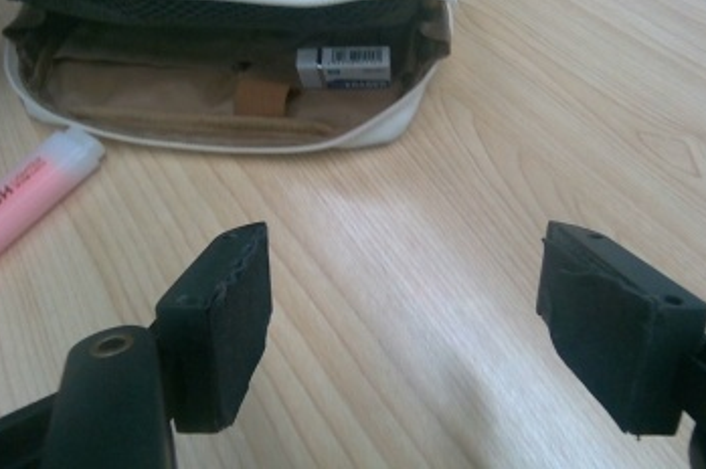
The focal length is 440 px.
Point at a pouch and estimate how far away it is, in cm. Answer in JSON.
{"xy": [385, 126], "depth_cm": 19.6}
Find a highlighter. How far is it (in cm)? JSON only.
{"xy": [11, 211], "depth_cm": 18.7}
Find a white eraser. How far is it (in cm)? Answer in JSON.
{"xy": [344, 67], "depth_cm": 20.0}
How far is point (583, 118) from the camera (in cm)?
20.5
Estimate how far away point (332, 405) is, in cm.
15.0
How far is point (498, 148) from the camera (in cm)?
20.0
